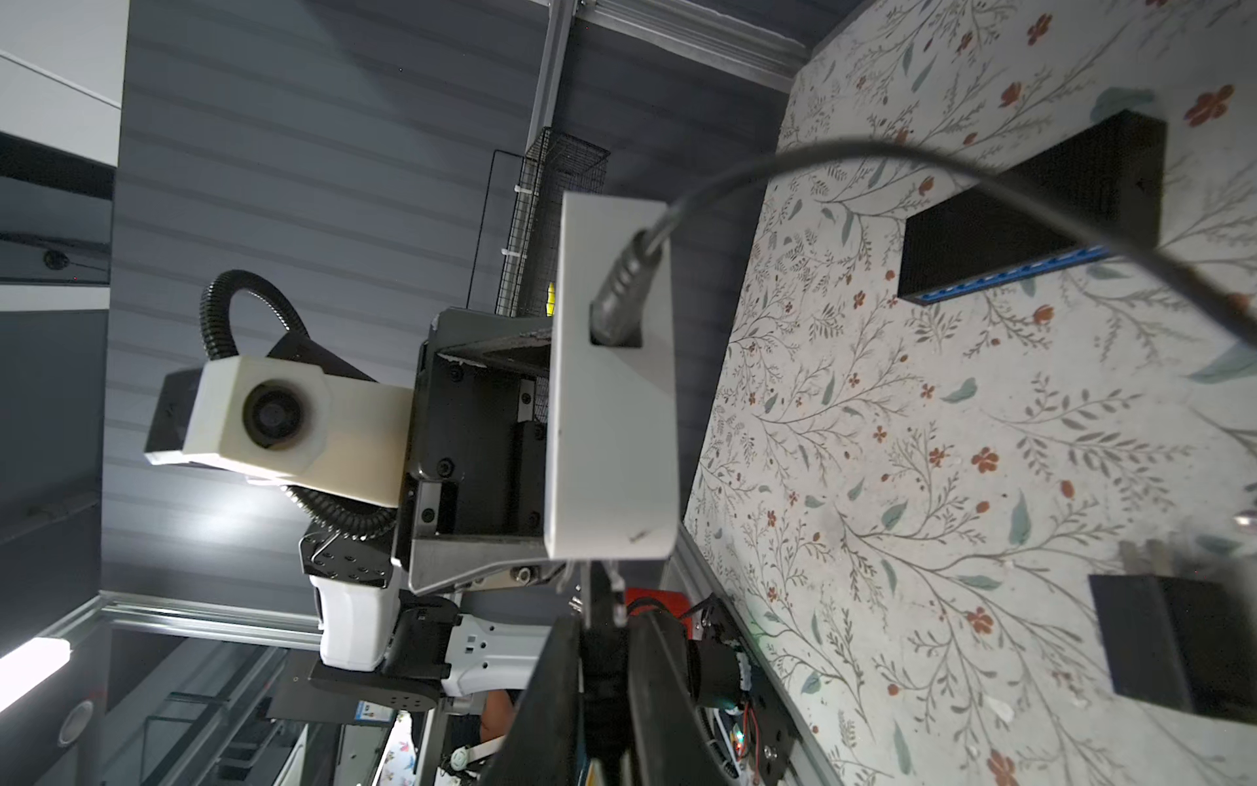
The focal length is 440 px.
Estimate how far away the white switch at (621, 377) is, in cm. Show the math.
True size ≈ 2.3 cm
Edges: (549, 376), (675, 378)
Size in pixels = √((675 − 549)² + (378 − 376)²) = 126 px
Distance from the camera = focal length × true size ÷ size in pixels = 440 × 2.3 ÷ 126 = 8.0 cm
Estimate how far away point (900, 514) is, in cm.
35.3
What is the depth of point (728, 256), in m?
0.749
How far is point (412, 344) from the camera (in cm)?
70.4
